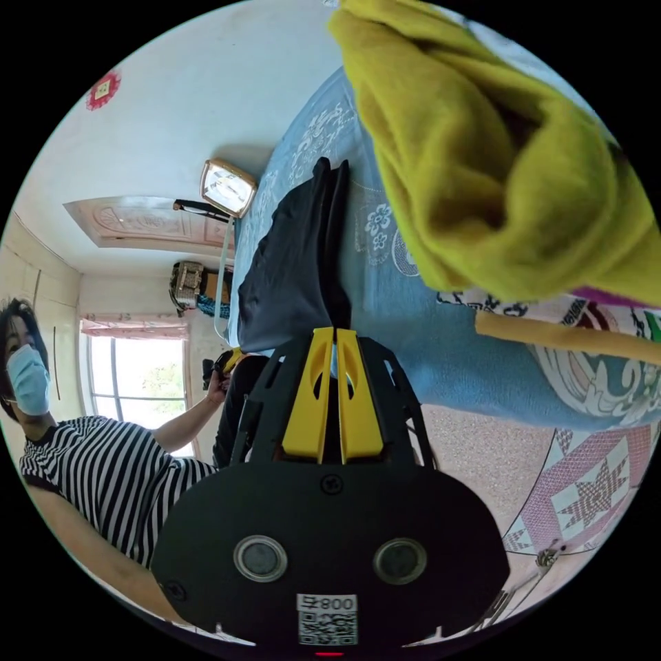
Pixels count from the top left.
1. What depth does the camera see the spot at pixel (x=465, y=394) at? Measure in millimeters. Leave out the unit.
128
2. Camera-to-spot at pixel (x=365, y=424) range? Measure in millimeters. Leave out the unit.
68
3. Ranking the spot at pixel (x=197, y=377) and the spot at pixel (x=211, y=246) by distance from the camera, which comes out farther?
spot at pixel (x=197, y=377)
4. How far apart are the spot at pixel (x=433, y=390) and the spot at pixel (x=365, y=424) in real space, point to point? Measure in millimeters. Leave out the unit.
114
5. If I'm looking through this camera, how far away is the spot at pixel (x=283, y=418)? Measure in millimeters. Leave out the unit.
67
6. Give an estimate of the distance between the spot at pixel (x=283, y=418) and the spot at pixel (x=465, y=394). Measure in millimeters. Leave out the unit.
138
7. Find which of the spot at pixel (x=433, y=390) and the spot at pixel (x=343, y=274) lies farther from the camera.
spot at pixel (x=343, y=274)
